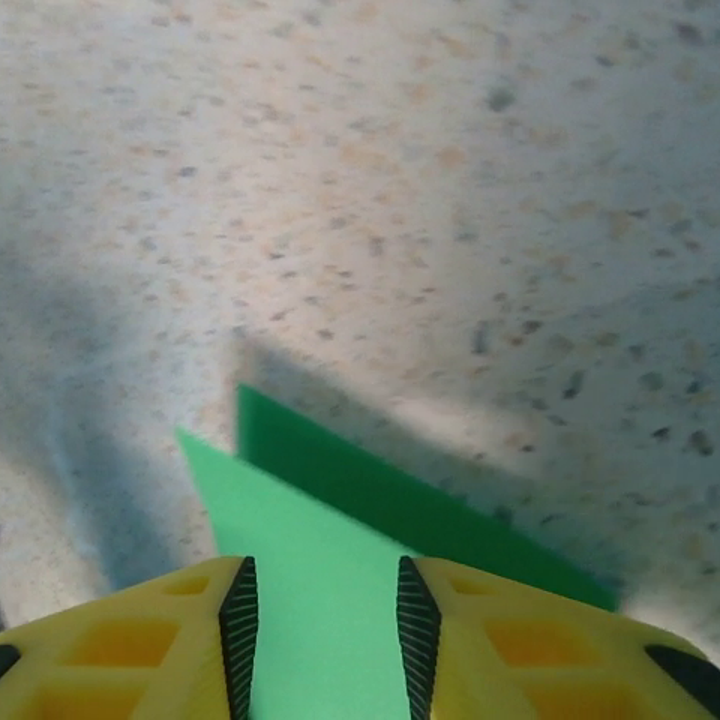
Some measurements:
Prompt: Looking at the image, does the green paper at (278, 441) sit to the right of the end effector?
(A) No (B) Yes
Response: A

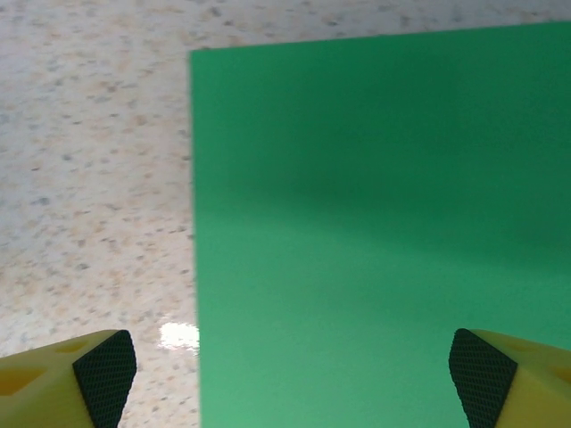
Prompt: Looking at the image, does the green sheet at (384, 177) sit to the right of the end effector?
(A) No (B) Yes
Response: B

